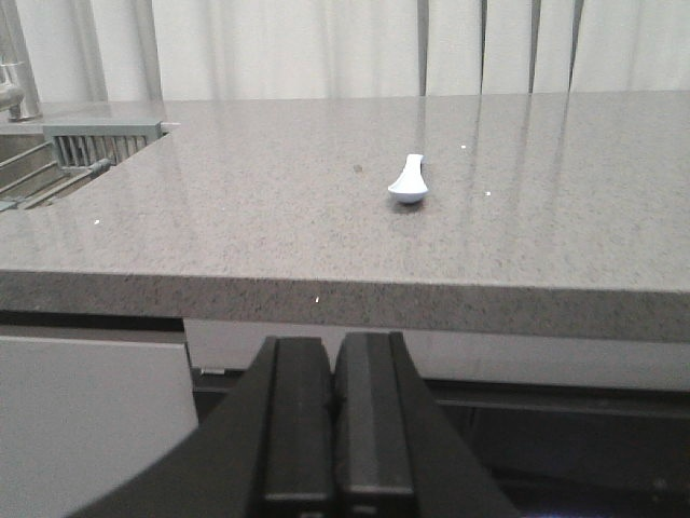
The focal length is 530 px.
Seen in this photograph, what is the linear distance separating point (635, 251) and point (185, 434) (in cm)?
38.4

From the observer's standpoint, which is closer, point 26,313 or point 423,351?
point 423,351

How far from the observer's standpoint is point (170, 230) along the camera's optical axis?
0.461m

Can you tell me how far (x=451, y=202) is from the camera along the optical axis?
0.488 metres

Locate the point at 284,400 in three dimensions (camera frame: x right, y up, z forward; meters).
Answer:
(-0.009, -0.029, 0.093)

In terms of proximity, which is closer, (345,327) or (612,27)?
(345,327)

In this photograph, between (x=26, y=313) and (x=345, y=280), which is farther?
(x=26, y=313)

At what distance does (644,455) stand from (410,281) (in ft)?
0.720

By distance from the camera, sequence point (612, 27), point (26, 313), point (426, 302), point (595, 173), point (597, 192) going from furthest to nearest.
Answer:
point (612, 27) → point (595, 173) → point (597, 192) → point (26, 313) → point (426, 302)

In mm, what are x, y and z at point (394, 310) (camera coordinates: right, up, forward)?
(43, -53, 376)

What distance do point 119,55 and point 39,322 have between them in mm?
709

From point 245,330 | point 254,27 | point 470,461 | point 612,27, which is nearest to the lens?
point 470,461

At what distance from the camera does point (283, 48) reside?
93.8cm

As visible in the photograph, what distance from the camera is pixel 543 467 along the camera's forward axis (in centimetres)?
41.0

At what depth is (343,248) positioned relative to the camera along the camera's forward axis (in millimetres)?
414

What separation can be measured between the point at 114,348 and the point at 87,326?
0.029 meters

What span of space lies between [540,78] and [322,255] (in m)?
0.657

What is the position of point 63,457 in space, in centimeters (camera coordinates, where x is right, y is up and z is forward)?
(-24.2, -19.9, 48.2)

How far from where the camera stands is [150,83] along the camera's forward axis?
1.031 m

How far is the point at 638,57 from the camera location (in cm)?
86.7

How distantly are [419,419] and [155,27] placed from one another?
1016 millimetres

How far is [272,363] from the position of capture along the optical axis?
10.2 cm

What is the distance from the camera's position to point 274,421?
0.289 feet
